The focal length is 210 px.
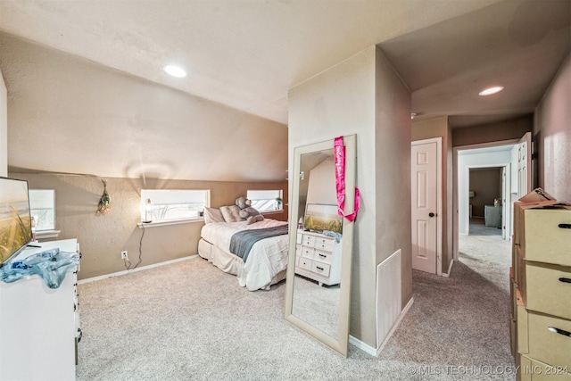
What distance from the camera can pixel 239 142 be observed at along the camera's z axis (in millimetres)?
3916

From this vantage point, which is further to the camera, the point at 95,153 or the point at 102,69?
the point at 95,153

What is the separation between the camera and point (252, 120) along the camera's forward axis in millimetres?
3619

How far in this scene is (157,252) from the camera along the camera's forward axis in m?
3.84

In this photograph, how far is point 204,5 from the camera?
1325 millimetres

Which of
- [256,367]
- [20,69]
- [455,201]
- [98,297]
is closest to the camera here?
[256,367]

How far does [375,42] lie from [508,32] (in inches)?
36.2

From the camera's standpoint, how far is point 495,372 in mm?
1564

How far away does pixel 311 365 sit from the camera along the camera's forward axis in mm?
1642

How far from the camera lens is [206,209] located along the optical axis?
439 centimetres

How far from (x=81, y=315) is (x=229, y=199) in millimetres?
2985

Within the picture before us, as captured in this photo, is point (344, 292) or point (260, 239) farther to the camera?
point (260, 239)

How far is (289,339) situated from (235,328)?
1.78ft

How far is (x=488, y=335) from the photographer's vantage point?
77.0 inches

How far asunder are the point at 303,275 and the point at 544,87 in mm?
3257

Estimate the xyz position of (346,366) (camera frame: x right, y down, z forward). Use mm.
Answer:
(464, 1335, 1628)

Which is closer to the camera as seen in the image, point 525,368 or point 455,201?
point 525,368

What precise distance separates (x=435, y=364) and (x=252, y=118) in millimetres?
3601

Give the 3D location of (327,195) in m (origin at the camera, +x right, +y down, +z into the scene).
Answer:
(0.40, 0.05, 2.00)

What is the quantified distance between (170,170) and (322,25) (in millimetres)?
3387

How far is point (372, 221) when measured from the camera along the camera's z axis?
1733 millimetres

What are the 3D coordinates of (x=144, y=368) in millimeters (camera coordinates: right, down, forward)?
(-1084, 1361, 1643)

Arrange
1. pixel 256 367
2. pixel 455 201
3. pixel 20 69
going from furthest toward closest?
pixel 455 201
pixel 20 69
pixel 256 367
